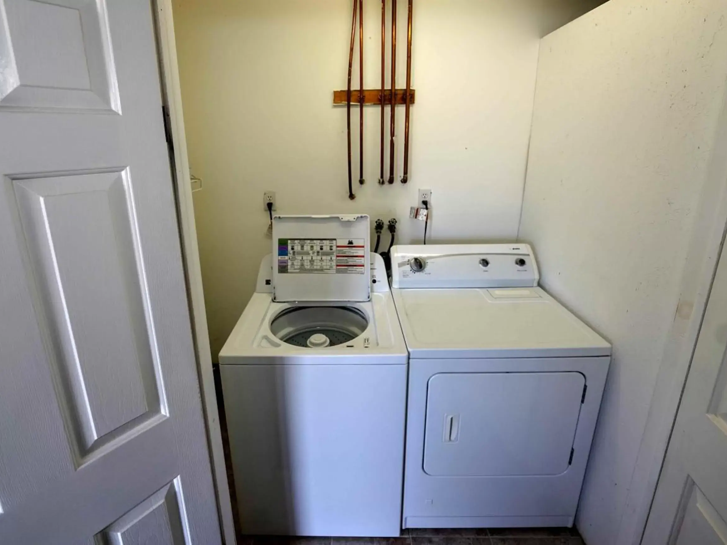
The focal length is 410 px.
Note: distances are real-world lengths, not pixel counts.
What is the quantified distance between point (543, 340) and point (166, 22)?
55.1 inches

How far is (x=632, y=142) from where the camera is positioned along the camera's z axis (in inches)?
52.3

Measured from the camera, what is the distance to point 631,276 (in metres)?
1.35

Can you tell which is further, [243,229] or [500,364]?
[243,229]

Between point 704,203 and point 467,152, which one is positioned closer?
point 704,203

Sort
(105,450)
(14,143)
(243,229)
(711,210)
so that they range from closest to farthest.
1. (14,143)
2. (105,450)
3. (711,210)
4. (243,229)

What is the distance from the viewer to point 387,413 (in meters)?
1.44

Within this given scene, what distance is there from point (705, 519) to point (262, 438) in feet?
4.10

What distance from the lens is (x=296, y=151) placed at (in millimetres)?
2085

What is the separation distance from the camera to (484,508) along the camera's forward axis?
5.41ft

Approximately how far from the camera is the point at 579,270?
5.46 feet

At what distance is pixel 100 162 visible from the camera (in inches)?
25.4

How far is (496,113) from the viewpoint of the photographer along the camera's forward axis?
6.74ft

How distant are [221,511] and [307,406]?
46 cm

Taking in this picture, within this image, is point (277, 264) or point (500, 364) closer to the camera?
point (500, 364)

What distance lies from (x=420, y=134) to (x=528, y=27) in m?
0.67

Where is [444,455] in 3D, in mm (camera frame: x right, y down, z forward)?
(301, 680, 1544)

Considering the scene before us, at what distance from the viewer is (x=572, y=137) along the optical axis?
1699 millimetres

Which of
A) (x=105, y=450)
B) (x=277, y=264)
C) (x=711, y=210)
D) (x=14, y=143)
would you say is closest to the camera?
(x=14, y=143)

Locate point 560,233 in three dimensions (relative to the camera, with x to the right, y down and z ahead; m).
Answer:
(0.85, -0.17, 1.81)

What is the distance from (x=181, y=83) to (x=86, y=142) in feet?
5.31

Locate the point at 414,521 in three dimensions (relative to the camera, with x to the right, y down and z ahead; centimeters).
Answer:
(20, 101, 168)

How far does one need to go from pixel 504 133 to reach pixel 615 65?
69 cm
